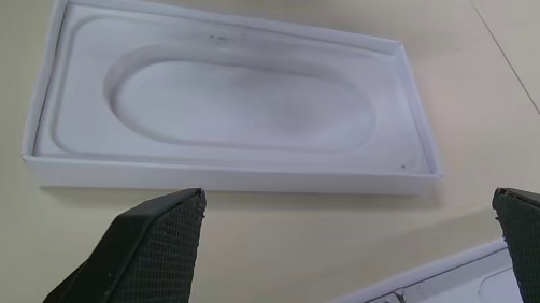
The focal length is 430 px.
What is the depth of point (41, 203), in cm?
16.3
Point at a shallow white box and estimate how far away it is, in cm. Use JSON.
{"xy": [157, 96], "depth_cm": 20.1}
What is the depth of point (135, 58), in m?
0.21
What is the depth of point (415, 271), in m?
0.19
